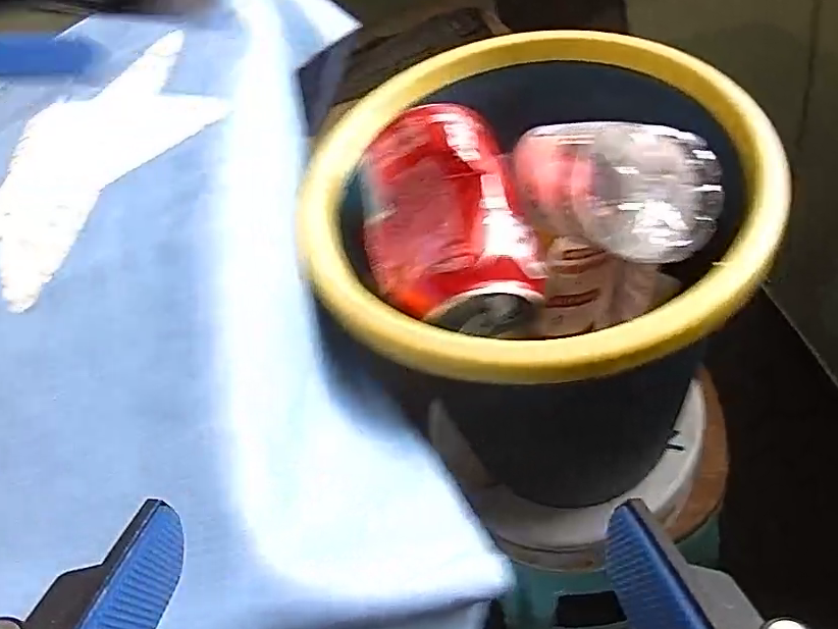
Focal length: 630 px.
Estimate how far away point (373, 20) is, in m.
1.619
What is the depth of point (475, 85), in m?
0.353
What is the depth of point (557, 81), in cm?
34.3
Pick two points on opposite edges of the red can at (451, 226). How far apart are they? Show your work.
True size ≈ 7.4 cm
Opposite edges: (366, 252), (518, 207)
Size in pixels = √((518 - 366)² + (252 - 207)²) = 159 px
